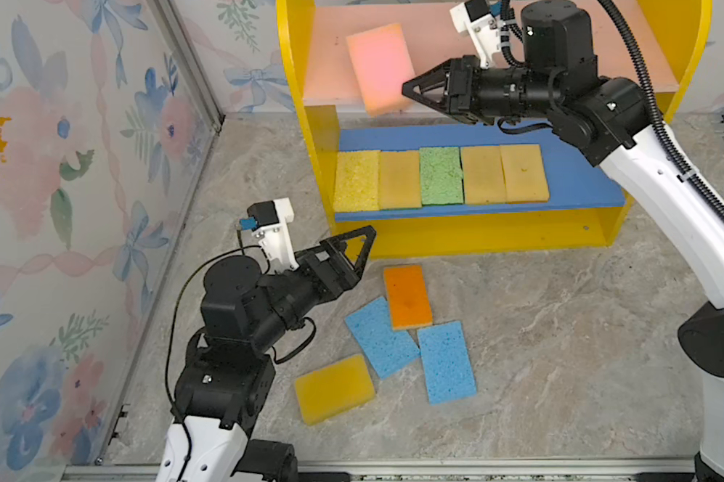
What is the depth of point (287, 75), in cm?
65.3
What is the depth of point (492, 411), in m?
0.833
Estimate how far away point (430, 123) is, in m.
1.223
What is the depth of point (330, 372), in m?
0.861
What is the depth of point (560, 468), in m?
0.800
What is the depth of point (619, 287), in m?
0.973
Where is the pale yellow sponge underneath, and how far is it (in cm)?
(485, 178), 91.7 cm
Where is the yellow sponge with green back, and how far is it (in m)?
(399, 170), 0.931 m
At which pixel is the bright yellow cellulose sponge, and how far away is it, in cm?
(356, 175), 92.4 cm
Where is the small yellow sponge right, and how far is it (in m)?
(525, 175), 0.922 m
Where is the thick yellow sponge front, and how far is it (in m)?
(327, 391), 0.842 m
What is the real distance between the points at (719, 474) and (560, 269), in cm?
40.7
